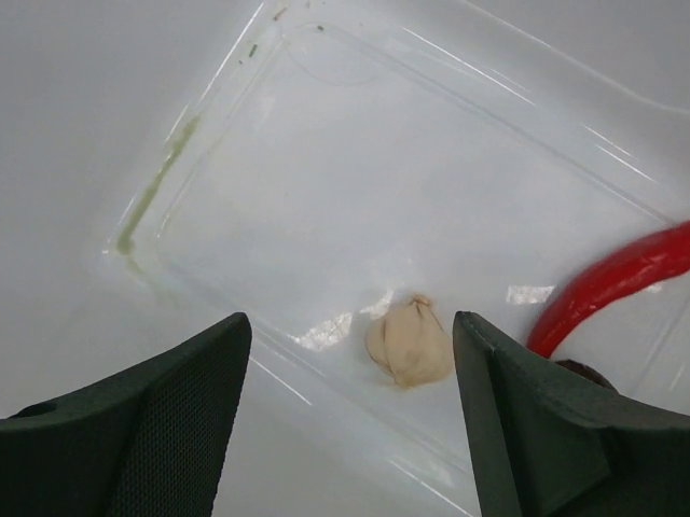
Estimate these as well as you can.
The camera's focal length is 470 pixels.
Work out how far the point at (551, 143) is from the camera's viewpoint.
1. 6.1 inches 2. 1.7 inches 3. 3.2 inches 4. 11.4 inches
4. 11.4 inches
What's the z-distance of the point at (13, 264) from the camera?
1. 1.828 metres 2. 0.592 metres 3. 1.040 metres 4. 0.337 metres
4. 0.337 metres
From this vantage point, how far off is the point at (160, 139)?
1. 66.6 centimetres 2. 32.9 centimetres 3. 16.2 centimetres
2. 32.9 centimetres
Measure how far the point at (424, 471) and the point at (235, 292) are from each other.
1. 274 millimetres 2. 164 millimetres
2. 164 millimetres
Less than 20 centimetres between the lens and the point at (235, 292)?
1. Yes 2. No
2. No
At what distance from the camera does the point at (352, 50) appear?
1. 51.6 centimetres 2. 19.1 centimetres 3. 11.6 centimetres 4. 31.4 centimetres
4. 31.4 centimetres
